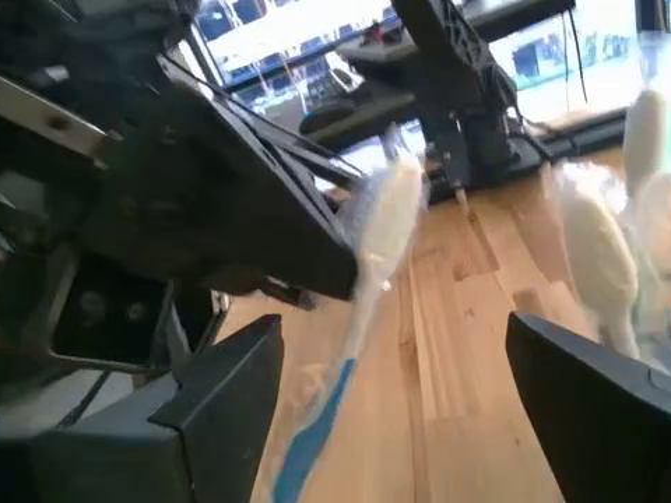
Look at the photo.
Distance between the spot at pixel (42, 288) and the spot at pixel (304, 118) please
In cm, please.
86.5cm or so.
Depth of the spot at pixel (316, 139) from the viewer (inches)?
Roughly 34.1in from the viewpoint.
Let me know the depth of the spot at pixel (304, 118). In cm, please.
Maybe 97.3cm.
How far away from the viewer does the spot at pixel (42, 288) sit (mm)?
I'd say 162mm.
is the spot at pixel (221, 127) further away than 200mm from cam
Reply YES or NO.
NO
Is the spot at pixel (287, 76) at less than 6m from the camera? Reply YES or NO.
YES
